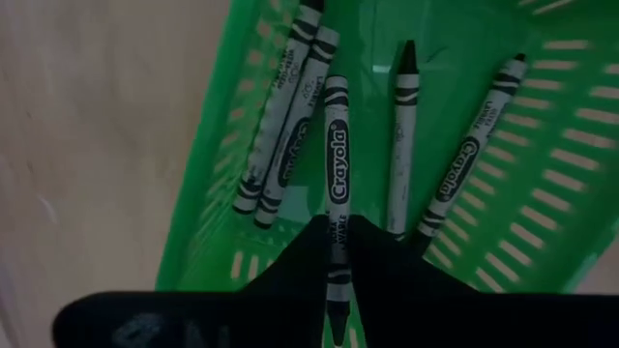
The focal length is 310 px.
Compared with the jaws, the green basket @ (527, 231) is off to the right.
